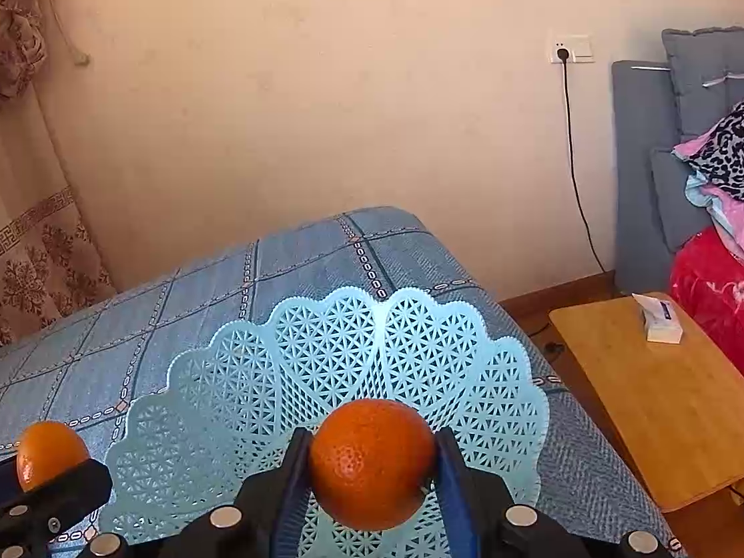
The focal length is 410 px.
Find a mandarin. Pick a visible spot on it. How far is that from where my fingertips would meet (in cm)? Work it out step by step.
Where the fingertips would meet: at (373, 451), depth ≈ 12.9 cm
Mandarin: at (372, 464), depth ≈ 9.9 cm
Ahead = object depth - fingertip depth = 9.9 - 12.9 = -3.0 cm
Right of the fingertips ≈ -0.1 cm
Down from the fingertips ≈ -0.5 cm
Distance = sqrt(ahead^2 + right^2 + down^2) = sqrt((-3.0)^2 + (-0.1)^2 + (-0.5)^2) = 3.0 cm
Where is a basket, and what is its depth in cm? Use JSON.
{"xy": [241, 381], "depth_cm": 25.4}
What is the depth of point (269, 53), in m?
0.849
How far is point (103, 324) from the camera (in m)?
0.462
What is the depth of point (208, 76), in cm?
85.1
